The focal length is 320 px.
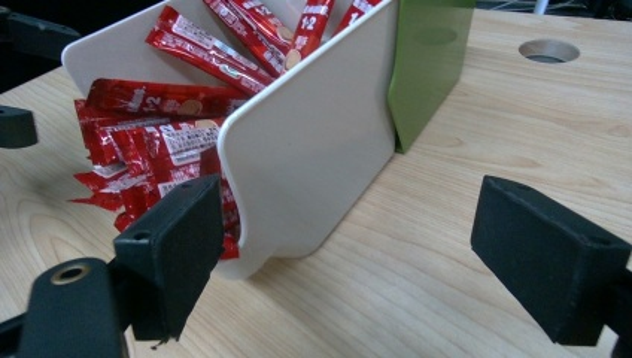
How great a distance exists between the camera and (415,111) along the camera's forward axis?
22.5 centimetres

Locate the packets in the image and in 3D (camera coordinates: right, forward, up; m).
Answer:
(172,96), at (-0.082, 0.185, 0.048)

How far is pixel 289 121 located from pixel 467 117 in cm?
19.2

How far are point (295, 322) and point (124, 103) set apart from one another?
148 mm

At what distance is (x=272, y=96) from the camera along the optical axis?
10.9 centimetres

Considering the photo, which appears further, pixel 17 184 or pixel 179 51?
pixel 17 184

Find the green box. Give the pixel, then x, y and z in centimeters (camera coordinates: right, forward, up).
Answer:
(428, 60), at (7.5, 21.2, 7.9)

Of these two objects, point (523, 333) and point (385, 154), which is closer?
point (523, 333)

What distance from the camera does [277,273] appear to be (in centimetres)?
18.6

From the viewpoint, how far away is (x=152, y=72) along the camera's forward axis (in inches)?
7.88

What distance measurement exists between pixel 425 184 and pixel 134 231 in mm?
188

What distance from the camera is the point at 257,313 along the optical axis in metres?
0.171

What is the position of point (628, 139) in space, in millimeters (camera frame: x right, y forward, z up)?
(214, 219, 28)

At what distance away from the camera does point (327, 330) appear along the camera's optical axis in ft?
0.526

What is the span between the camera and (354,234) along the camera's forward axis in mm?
196

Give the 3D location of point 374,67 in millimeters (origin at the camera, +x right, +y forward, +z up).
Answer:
(30, 162, 56)

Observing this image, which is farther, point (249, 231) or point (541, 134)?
point (541, 134)

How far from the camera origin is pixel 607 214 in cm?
18.3

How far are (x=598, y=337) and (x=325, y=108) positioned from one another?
110mm
